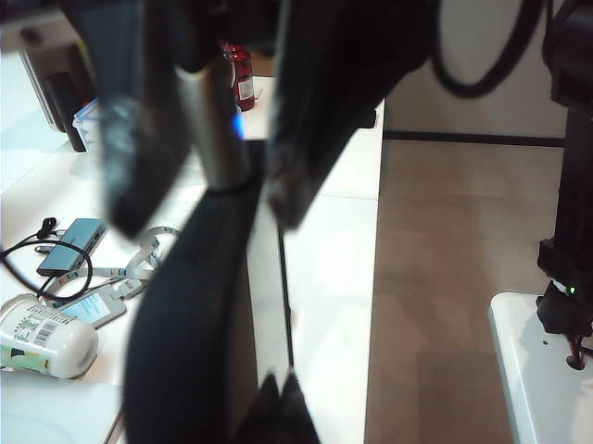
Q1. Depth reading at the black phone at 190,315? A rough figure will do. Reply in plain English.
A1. The distance between the lens and the black phone at 190,315 is 6 centimeters.

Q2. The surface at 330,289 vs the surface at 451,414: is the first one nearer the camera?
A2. yes

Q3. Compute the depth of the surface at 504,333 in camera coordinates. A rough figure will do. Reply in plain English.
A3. From the viewpoint of this photo, the surface at 504,333 is 55 centimeters away.

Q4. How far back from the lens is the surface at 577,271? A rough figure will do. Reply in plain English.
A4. The camera is separated from the surface at 577,271 by 42 centimeters.

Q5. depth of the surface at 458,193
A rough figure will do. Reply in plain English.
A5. Relative to the camera, the surface at 458,193 sits at a depth of 205 centimeters.

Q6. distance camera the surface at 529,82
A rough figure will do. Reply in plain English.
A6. From the look of it, the surface at 529,82 is 216 centimeters from the camera.

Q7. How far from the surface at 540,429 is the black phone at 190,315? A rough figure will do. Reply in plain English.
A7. In the real scene, the black phone at 190,315 and the surface at 540,429 are separated by 52 centimeters, point to point.

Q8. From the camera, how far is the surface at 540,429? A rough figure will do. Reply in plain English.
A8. The photo places the surface at 540,429 at a depth of 45 centimeters.

